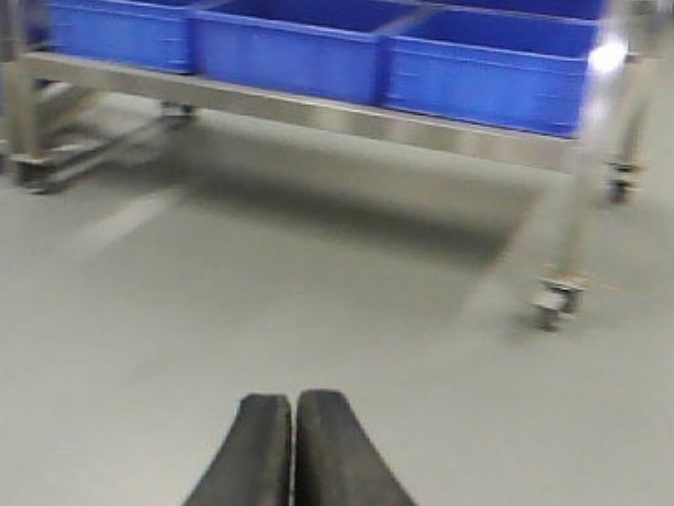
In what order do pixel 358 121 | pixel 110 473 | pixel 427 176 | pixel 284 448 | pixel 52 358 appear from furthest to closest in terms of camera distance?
pixel 427 176, pixel 358 121, pixel 52 358, pixel 110 473, pixel 284 448

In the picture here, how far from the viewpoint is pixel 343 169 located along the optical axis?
8.929ft

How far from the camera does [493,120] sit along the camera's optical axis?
1.947m

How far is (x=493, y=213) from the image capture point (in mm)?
2469

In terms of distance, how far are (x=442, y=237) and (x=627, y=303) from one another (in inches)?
19.16

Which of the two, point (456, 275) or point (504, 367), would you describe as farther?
point (456, 275)

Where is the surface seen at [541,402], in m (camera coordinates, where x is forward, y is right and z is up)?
(1.719, 0.378, -0.277)

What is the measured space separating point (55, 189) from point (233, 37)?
74.5cm

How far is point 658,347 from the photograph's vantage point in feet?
6.245

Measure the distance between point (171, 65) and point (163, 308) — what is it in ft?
2.111

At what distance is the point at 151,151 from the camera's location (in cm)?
279.1

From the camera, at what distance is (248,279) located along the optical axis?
2098 millimetres

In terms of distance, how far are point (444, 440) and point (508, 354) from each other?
0.322 metres

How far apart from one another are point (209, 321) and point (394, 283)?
452 millimetres

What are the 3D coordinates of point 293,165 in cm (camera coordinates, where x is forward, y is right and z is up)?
(272.4, -13.0, 26.3)

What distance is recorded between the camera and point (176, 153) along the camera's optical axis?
2.798 meters

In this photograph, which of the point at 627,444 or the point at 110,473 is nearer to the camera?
the point at 110,473

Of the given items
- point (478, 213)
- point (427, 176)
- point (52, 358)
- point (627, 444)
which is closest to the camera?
point (627, 444)

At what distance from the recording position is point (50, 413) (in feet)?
5.309

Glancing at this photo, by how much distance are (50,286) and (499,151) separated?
1030 mm

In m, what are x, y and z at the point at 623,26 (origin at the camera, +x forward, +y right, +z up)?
(1.654, 0.512, 0.407)

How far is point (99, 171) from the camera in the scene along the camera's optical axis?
2.644 m

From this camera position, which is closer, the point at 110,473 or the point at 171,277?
the point at 110,473
